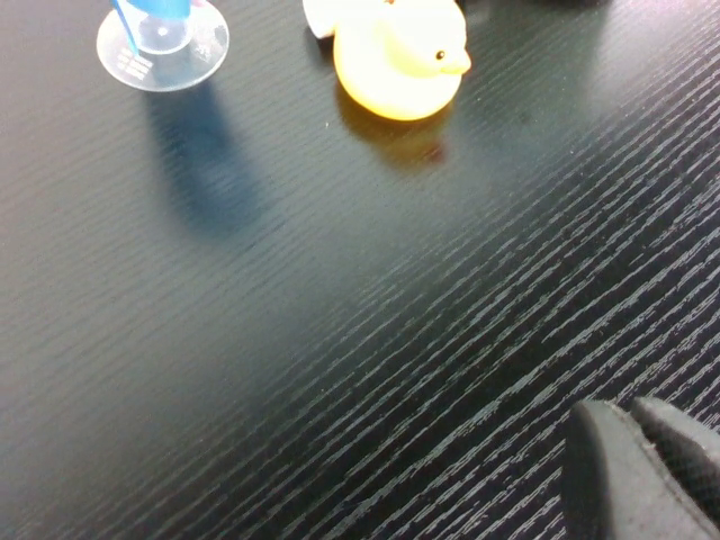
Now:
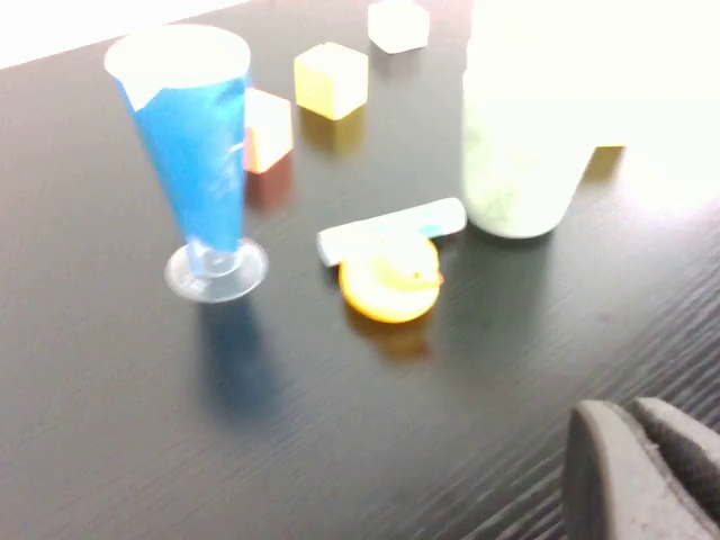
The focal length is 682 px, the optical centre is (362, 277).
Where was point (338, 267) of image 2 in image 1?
[330, 39]
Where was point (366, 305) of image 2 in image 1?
[367, 97]
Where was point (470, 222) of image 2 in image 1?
out of view
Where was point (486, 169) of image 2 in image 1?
out of view
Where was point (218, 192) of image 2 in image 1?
out of view
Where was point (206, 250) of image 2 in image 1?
[146, 15]
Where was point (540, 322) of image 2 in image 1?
[594, 114]
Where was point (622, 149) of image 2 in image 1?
out of view
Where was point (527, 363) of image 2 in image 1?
[574, 173]
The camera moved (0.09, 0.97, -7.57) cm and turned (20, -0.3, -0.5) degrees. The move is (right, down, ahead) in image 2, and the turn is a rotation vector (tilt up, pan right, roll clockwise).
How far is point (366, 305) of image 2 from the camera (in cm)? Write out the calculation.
Same point in image 1: (367, 97)
Lens distortion: small
Corrected for the turn = (367, 97) rotated by (-20, 0.3, 0.5) degrees = (371, 339)
Parallax in y = 339 - 305 = 34 px
Pixels from centre = 339 - 277 = 62 px
Depth = (focal length * move down - pixels from centre * move ahead) / parallax = (682 * 0.97 - 62 * (-7.57)) / 34 = (661.54 - (-469.34)) / 34 = 1130.88 / 34 = 33.3 cm
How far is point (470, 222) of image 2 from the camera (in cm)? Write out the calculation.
Same point in image 1: out of view, so can't triangulate
Depth by eye ~ 40.2 cm
